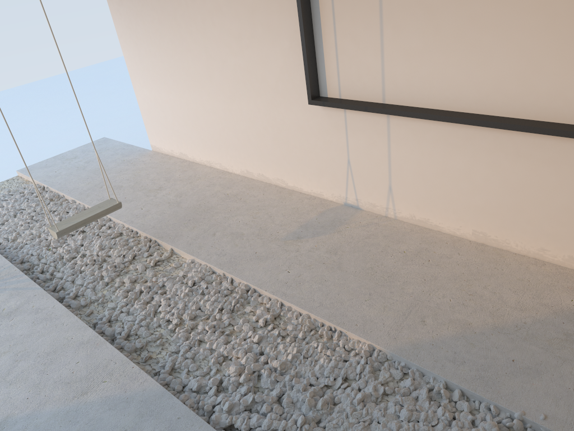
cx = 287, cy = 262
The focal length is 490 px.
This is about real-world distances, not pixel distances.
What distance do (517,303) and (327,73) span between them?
1797 mm

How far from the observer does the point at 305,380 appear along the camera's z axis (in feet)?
7.52

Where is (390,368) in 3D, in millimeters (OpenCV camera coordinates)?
(481, 495, 2301)

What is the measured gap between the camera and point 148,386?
229 centimetres

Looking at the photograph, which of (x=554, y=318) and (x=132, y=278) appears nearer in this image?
(x=554, y=318)

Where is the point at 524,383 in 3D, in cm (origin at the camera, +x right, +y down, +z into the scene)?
(100, 51, 208)

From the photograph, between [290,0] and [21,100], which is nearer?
[290,0]

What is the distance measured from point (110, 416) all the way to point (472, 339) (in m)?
1.69

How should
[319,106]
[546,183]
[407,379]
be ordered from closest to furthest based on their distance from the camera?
[407,379]
[546,183]
[319,106]

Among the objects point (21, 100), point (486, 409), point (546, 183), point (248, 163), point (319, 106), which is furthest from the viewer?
point (21, 100)

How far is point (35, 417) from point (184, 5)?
10.2 ft

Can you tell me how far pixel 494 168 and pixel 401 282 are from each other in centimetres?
79

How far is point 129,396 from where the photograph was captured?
7.41 ft

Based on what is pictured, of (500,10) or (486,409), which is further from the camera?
(500,10)

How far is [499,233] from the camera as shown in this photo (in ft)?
9.41

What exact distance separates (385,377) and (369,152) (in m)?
1.60

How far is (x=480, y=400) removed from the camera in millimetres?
2076

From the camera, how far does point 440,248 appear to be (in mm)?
3003

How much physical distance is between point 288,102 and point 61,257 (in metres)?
2.02

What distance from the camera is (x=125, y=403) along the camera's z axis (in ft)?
7.30

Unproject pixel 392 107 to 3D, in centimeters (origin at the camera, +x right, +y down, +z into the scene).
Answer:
(61, -90, 287)

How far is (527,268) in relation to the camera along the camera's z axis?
2723mm

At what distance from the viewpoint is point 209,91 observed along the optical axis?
4111 millimetres
